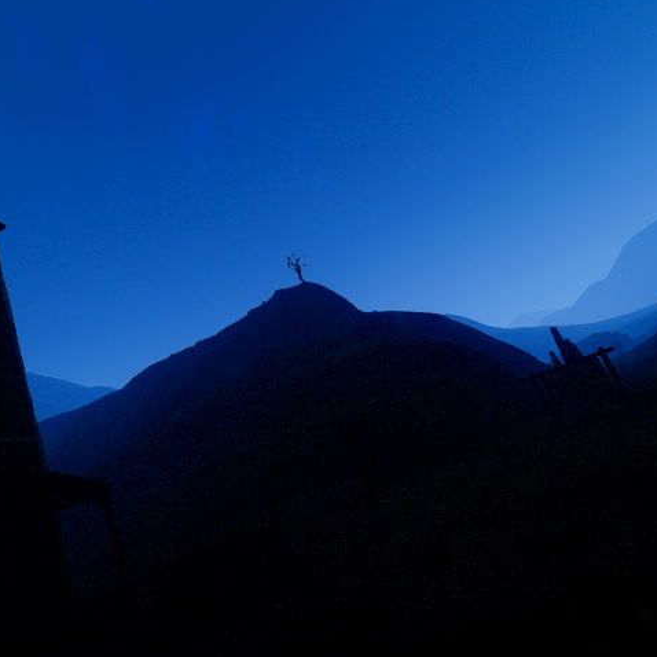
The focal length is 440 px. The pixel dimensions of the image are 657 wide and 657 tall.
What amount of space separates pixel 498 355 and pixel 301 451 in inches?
1067

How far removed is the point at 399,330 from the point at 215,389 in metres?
15.9

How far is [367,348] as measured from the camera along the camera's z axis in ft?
86.7

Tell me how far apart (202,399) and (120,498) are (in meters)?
10.5

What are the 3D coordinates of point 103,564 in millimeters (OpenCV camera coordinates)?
(-9982, 10461, 18417)

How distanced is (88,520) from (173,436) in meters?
7.20

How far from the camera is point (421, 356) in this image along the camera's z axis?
2524 cm

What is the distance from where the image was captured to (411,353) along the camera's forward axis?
25474 mm

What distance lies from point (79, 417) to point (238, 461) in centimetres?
5054

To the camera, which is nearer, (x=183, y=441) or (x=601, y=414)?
(x=601, y=414)

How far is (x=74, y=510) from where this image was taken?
26.2 meters

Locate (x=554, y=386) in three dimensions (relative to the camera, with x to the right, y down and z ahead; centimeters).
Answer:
(836, 218, 1672)

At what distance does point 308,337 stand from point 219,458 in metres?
19.8

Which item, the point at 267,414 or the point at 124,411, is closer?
the point at 267,414

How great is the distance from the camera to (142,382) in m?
55.2

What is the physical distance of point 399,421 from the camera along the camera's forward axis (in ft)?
62.6

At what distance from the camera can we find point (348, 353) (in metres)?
27.3

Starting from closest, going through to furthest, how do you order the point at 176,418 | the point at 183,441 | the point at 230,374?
the point at 183,441 → the point at 176,418 → the point at 230,374

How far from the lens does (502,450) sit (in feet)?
53.5

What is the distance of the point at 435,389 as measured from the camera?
21.0 meters

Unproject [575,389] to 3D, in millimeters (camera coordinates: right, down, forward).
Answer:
(8738, 2182, 16054)

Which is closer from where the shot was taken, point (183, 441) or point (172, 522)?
point (172, 522)

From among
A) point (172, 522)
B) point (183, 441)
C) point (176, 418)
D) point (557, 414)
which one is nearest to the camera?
point (172, 522)
